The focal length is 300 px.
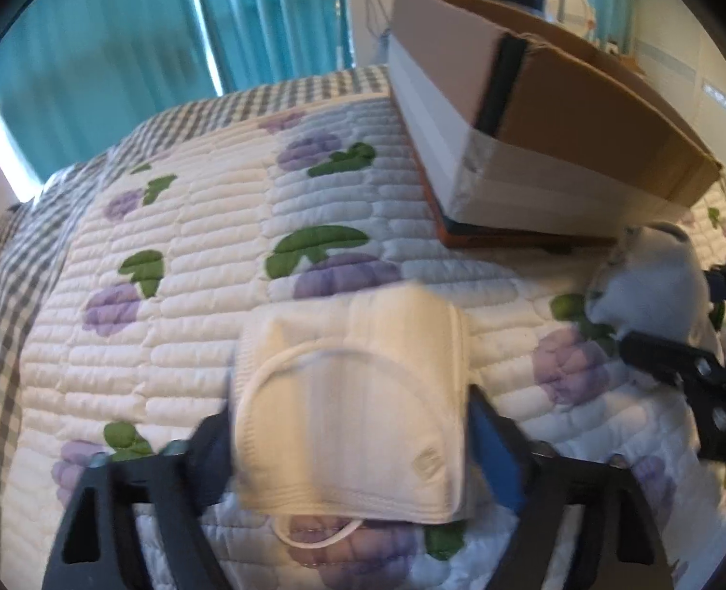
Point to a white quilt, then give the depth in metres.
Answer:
[191, 274], 0.133 metres

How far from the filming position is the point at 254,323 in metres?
0.107

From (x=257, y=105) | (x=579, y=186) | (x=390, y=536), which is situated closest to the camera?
(x=390, y=536)

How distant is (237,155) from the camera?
0.614 ft

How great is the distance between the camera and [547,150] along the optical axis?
87mm

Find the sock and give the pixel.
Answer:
(649,284)

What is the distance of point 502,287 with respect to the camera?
137 mm

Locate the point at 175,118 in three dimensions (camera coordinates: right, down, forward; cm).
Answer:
(-24.0, -23.3, 27.8)

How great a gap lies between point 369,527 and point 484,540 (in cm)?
4.4

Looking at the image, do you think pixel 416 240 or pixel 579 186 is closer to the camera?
pixel 579 186

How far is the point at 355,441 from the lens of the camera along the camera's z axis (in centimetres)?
8.4

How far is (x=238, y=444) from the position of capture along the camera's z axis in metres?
0.081

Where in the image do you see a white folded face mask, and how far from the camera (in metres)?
(355, 410), 0.086 metres

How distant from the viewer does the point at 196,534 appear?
0.129 ft

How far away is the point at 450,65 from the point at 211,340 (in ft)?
0.491

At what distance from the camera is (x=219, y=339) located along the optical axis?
0.116m

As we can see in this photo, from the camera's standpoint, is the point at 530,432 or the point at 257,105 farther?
the point at 257,105

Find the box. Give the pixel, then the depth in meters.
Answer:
[553,130], 0.079 meters

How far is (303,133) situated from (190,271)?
0.130 meters

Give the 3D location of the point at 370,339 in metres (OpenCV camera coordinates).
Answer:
(0.002, 0.014, 0.094)

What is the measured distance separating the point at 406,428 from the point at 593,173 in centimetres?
13.0
